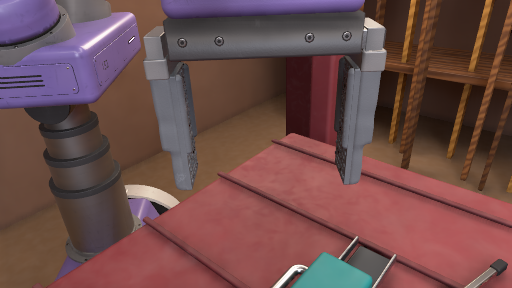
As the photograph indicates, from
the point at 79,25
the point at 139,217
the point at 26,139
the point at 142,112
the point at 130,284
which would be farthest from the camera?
the point at 142,112

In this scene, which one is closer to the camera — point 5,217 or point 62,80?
point 62,80

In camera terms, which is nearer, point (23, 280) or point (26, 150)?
point (23, 280)

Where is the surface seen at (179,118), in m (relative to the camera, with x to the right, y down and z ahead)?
(-0.043, -0.014, 0.201)

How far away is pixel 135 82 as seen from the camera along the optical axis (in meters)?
1.866

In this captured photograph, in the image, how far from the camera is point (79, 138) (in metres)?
0.779

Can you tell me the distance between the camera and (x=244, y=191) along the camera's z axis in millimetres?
610

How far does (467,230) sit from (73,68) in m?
0.643

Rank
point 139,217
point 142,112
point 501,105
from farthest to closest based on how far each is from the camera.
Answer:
point 501,105 > point 142,112 > point 139,217

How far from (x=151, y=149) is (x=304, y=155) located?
5.030 ft

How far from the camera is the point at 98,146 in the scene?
2.709 feet

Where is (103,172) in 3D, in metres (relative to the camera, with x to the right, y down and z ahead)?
(-0.359, 0.067, 0.838)

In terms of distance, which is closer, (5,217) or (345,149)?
(345,149)

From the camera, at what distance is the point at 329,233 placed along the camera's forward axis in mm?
513

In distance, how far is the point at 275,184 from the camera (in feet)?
2.051

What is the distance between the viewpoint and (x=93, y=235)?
2.854ft

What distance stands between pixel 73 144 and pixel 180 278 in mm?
475

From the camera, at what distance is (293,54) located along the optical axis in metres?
0.174

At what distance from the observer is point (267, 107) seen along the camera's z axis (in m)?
2.674

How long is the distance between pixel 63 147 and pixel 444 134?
6.980ft

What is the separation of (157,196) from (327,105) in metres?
0.666

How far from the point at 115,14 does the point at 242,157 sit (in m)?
1.289

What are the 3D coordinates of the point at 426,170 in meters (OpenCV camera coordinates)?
(0.889, 0.138, 1.857)
